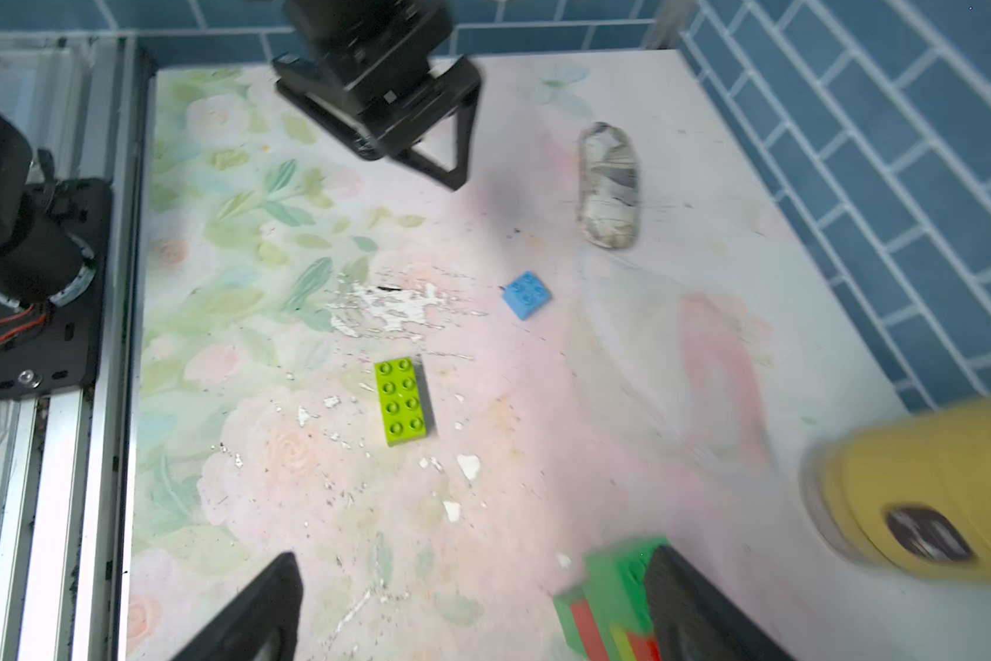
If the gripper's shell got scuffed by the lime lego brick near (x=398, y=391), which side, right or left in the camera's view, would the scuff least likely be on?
right
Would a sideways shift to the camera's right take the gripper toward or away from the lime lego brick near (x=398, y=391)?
away from
